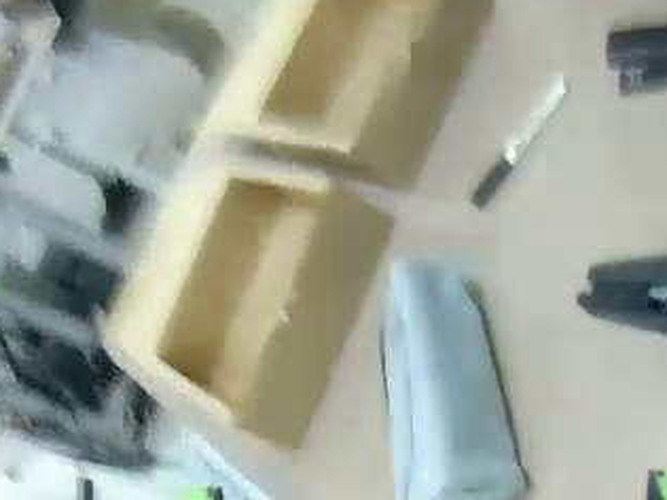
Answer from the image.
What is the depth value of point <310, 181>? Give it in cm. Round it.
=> 72 cm
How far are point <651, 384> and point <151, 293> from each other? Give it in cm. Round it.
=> 59 cm
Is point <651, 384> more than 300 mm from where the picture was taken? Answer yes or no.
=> yes
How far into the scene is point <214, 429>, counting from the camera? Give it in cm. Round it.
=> 83 cm
